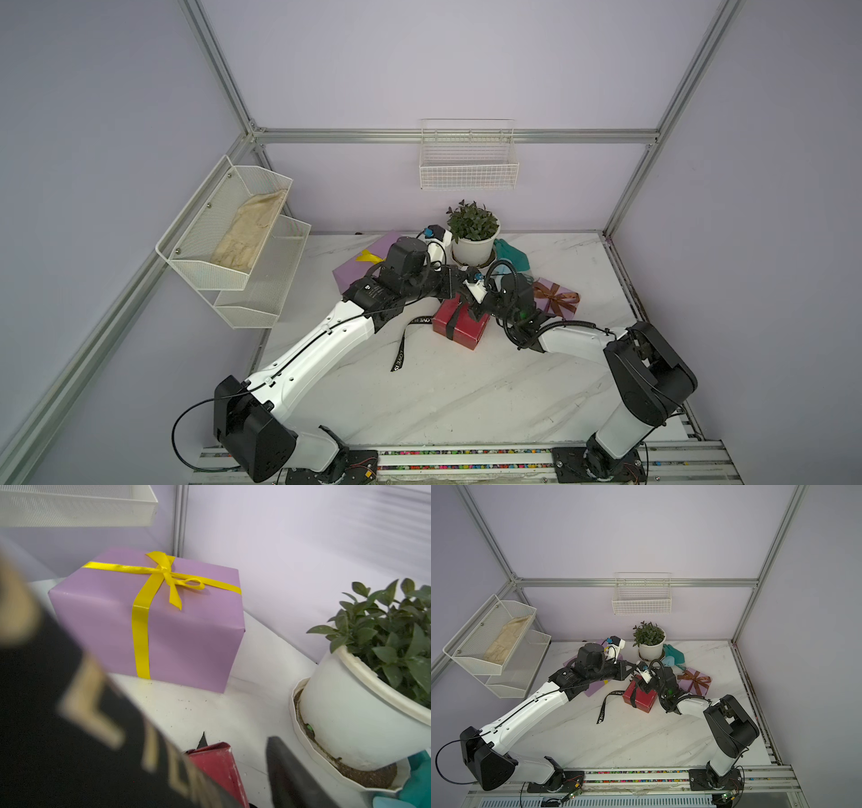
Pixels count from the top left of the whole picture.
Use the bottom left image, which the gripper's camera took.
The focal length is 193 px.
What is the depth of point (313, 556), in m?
0.393
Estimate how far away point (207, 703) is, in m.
0.303
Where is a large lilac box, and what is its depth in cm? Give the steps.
Position in the image: (151, 625)
Opposite edges: (48, 596), (244, 633)
Span in pixels = √((244 - 48)² + (633 - 596)²) = 199 px
Real span ≈ 23.6 cm
Depth = focal length × real span / span in pixels = 193 × 23.6 / 199 = 22.9 cm
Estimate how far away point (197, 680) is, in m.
0.299
